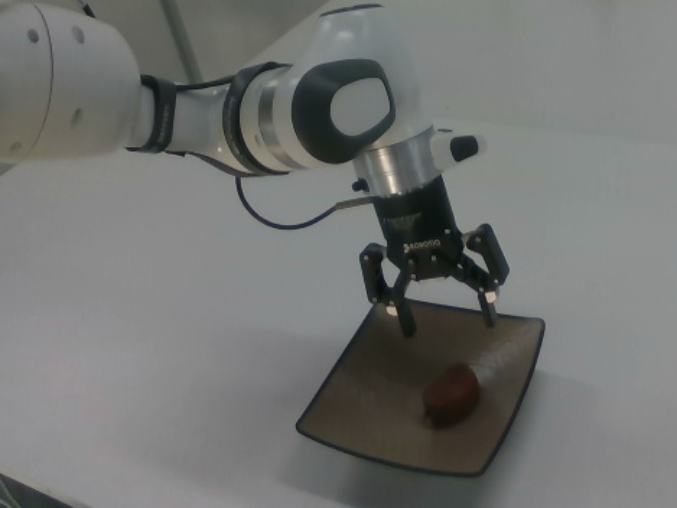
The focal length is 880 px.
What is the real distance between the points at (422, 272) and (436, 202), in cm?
8.2
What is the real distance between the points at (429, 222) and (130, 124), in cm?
32.6
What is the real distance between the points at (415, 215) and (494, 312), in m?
0.135
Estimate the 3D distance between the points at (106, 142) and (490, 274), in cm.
40.8
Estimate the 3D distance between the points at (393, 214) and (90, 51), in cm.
35.4
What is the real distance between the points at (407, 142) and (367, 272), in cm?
16.4
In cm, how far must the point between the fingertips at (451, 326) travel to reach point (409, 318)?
4.6
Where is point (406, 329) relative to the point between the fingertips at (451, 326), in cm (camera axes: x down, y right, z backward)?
0.4, -4.7, -0.5
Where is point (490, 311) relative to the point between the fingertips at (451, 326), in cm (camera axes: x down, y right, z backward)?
-2.1, 3.8, 2.8
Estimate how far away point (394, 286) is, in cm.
89.9
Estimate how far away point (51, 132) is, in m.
0.565
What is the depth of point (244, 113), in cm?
77.1
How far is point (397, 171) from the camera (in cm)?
82.6
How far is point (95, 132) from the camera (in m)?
0.588
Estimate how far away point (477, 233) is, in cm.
85.9
